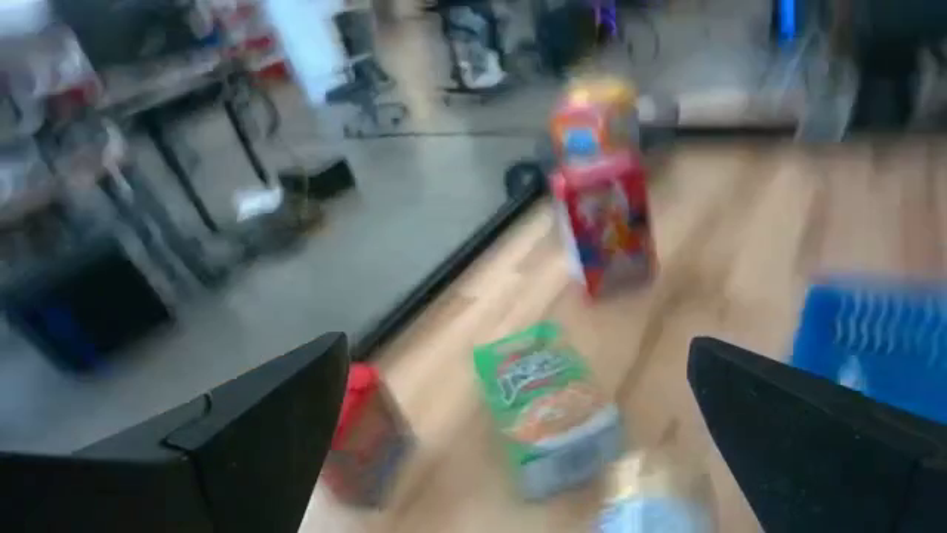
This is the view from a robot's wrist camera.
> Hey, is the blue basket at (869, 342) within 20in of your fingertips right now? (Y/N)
Y
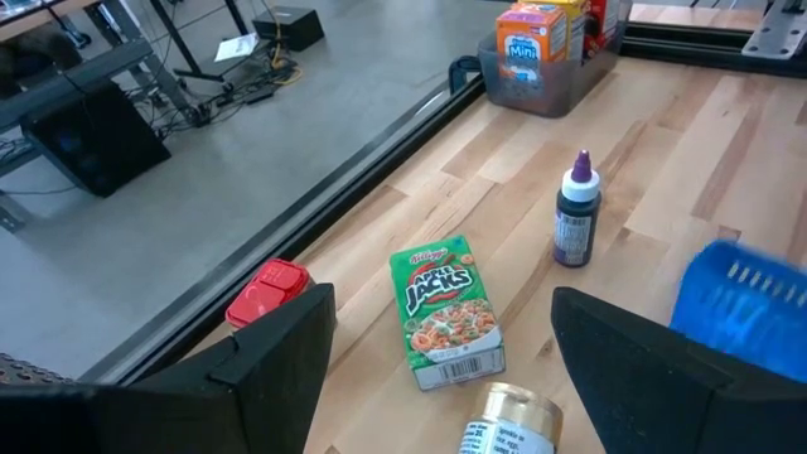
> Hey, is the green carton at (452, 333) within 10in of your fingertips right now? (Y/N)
Y
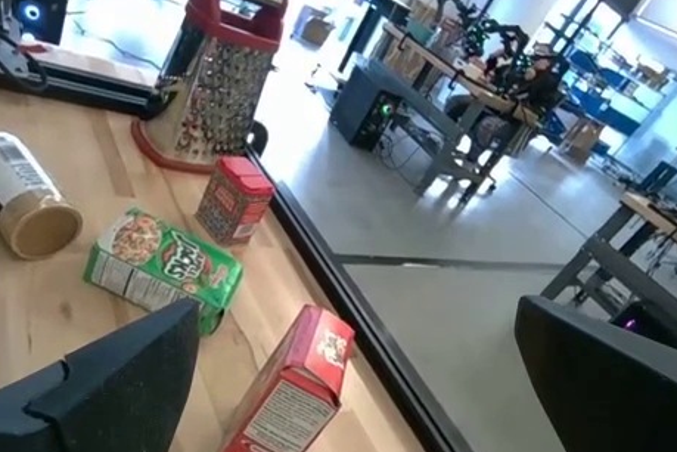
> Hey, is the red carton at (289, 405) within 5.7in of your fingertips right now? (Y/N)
N
